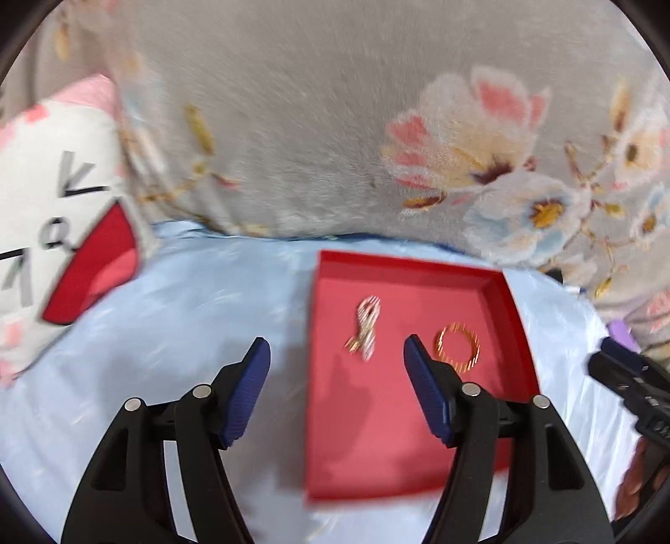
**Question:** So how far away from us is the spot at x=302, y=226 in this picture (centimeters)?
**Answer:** Roughly 36.4 centimeters

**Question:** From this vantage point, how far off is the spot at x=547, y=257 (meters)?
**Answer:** Roughly 0.350 meters

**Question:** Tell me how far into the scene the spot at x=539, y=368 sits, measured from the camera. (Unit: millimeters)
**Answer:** Roughly 255 millimeters

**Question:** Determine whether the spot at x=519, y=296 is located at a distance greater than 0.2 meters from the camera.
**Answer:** Yes

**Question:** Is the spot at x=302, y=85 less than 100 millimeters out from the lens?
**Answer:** No

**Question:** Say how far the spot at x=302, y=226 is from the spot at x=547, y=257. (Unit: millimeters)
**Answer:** Roughly 435 millimeters

